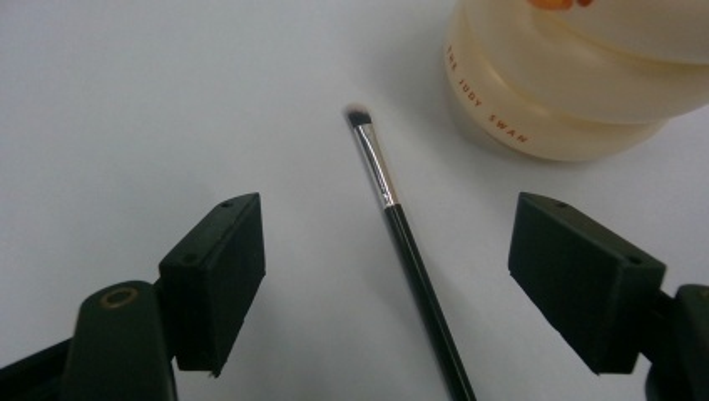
* **the spot at <626, 278> camera distance:** 6.6 centimeters.
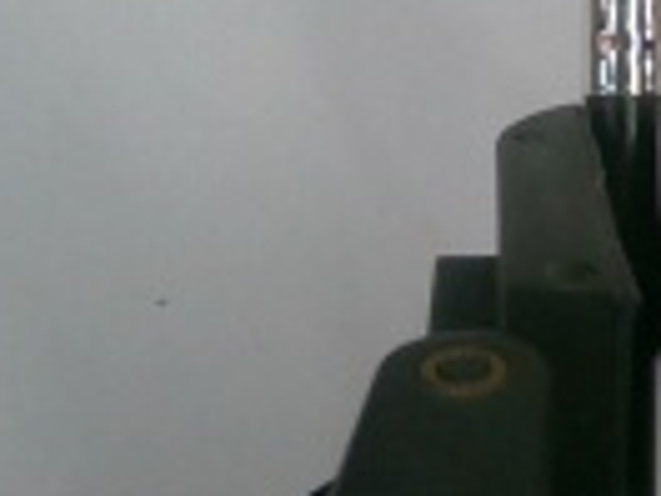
* **the spot at <613, 313> camera distance:** 7.6 centimeters.
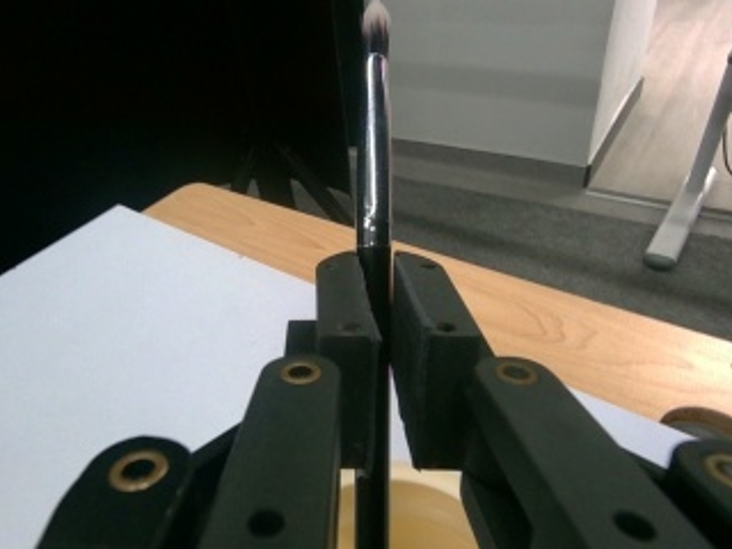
* **the worktop located at <51, 344> camera distance:** 36.4 centimeters.
